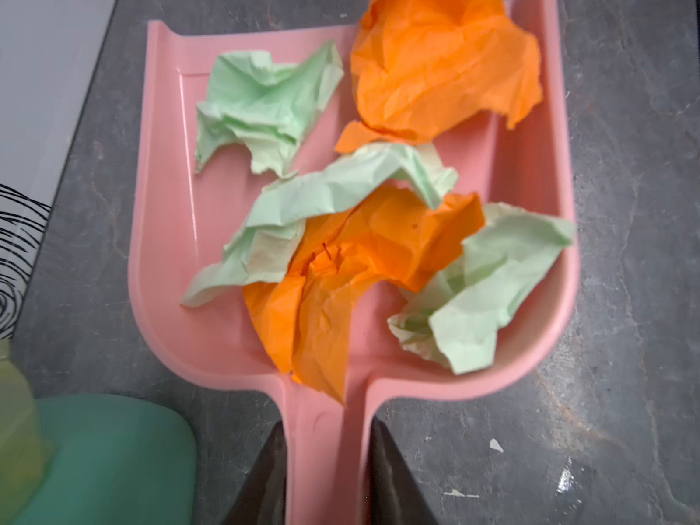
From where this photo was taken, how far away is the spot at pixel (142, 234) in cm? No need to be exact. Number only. 10
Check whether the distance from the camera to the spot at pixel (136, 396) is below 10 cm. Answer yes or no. no
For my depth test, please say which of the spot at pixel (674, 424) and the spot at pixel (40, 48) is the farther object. spot at pixel (40, 48)
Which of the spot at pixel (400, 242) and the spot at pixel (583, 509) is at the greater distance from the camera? spot at pixel (583, 509)
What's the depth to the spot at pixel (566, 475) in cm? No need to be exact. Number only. 23
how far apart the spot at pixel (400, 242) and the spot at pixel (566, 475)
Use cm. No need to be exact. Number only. 25
